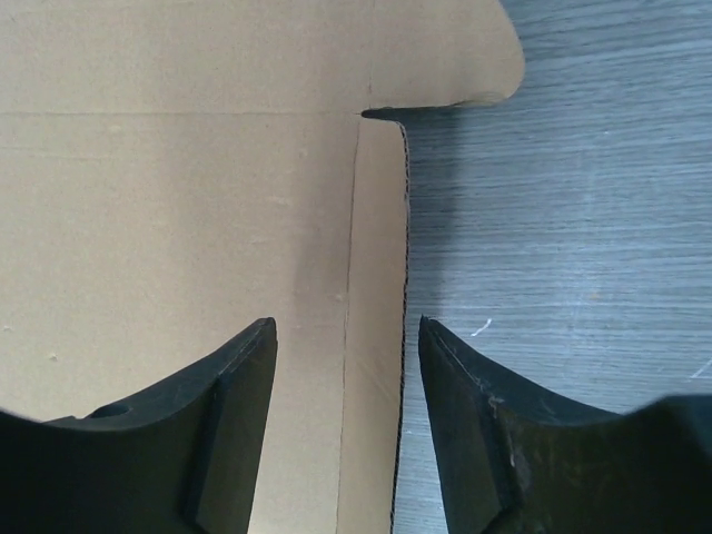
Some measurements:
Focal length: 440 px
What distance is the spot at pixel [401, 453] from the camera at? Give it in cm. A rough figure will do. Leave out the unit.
24
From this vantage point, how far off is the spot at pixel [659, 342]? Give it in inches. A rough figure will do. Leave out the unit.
7
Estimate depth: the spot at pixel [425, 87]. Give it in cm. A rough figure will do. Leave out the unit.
17
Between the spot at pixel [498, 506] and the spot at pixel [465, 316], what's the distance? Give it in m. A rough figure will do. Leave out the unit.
0.13
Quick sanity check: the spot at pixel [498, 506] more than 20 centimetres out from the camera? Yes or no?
no
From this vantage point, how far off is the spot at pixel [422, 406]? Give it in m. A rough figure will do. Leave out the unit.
0.22
